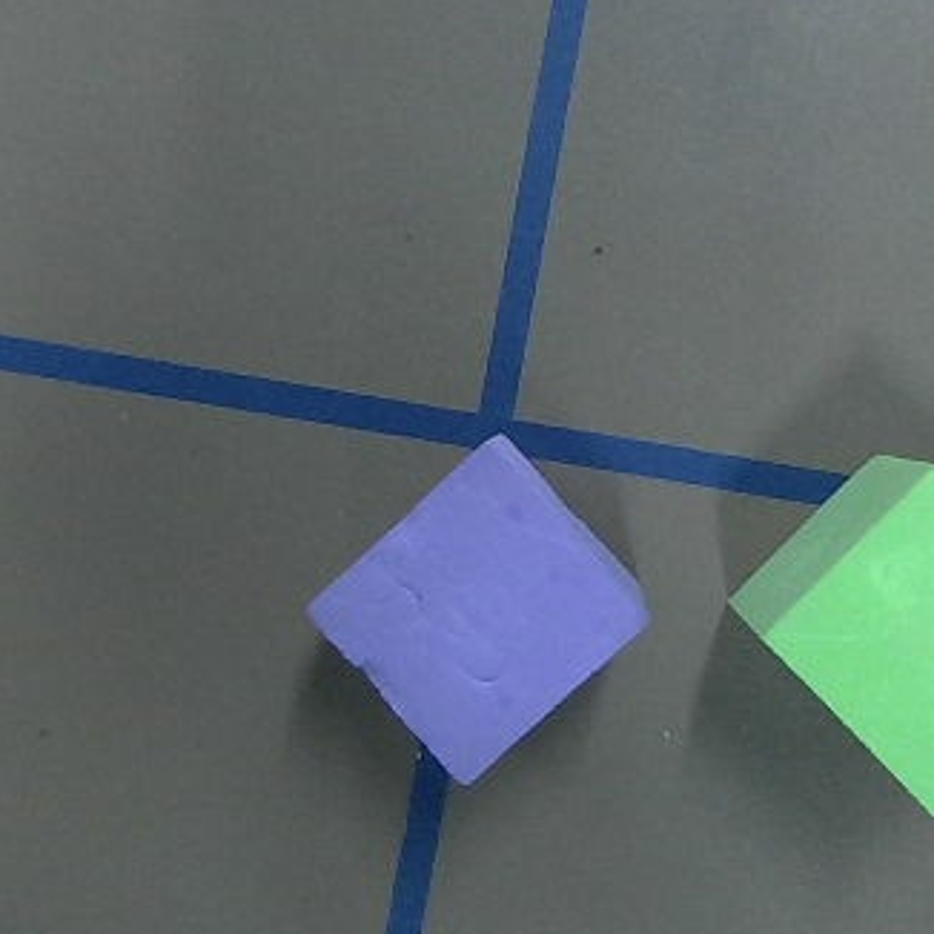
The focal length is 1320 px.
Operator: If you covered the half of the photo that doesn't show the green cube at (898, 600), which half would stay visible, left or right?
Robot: right
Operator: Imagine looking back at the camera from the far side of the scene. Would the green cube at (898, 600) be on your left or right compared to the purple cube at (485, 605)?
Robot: left
